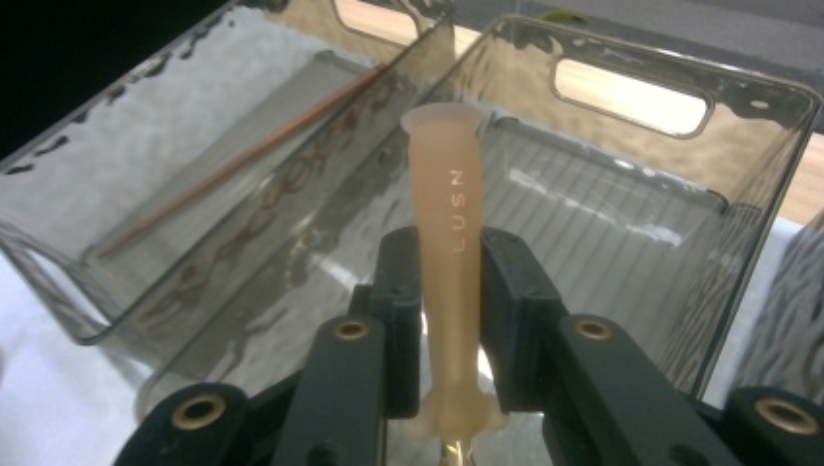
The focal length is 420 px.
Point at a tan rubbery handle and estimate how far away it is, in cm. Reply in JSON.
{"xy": [459, 412], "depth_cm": 8.2}
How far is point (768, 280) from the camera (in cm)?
21.4
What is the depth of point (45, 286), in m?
0.191
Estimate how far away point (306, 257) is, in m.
0.192
